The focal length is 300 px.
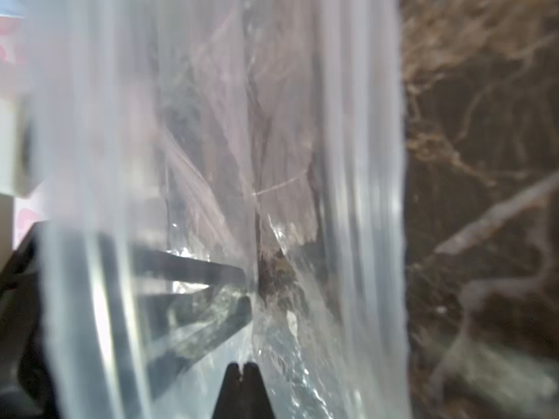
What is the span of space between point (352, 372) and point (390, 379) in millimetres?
14

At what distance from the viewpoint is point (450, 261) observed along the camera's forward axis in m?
0.074

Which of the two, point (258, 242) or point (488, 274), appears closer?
point (488, 274)

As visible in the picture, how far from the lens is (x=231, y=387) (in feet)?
0.263

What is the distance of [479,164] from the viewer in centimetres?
6.7

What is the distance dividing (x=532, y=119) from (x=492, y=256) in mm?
25

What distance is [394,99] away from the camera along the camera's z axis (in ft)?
0.260

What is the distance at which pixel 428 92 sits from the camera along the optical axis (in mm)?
73

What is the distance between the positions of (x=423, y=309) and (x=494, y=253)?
21 mm

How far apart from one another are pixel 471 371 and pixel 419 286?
0.75 inches

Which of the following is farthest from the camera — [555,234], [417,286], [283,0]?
[283,0]

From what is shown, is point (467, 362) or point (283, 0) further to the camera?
point (283, 0)

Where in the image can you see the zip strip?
[365,174]

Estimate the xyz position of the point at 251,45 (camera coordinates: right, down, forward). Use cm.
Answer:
(-1.2, -6.4, 12.4)

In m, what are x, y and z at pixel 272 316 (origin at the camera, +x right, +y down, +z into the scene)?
(-0.004, 0.045, 0.136)

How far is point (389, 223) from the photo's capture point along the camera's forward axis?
0.275 feet

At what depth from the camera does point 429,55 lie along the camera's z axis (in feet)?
0.237

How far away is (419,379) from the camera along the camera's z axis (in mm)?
84
